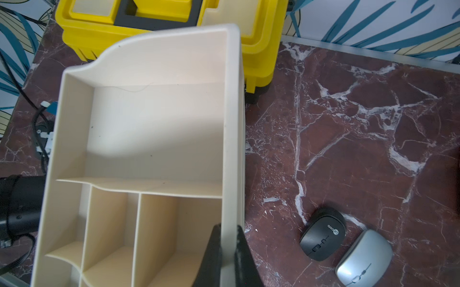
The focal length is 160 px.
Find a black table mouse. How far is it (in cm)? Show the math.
Position in the image: (321, 239)
Opposite edges: (311, 258), (336, 210)
Size in the image = √((336 - 311)² + (258 - 210)²) = 54 px
Real size ≈ 10.0 cm
Distance from the camera = focal length × real size / size in the image = 160 × 10.0 / 54 = 29.6 cm
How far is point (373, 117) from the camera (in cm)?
34.4
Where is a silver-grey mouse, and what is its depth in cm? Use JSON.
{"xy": [365, 262], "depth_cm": 29.5}
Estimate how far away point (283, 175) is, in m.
0.35
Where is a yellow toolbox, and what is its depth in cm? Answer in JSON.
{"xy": [87, 20], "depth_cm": 24.9}
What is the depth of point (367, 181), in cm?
33.1
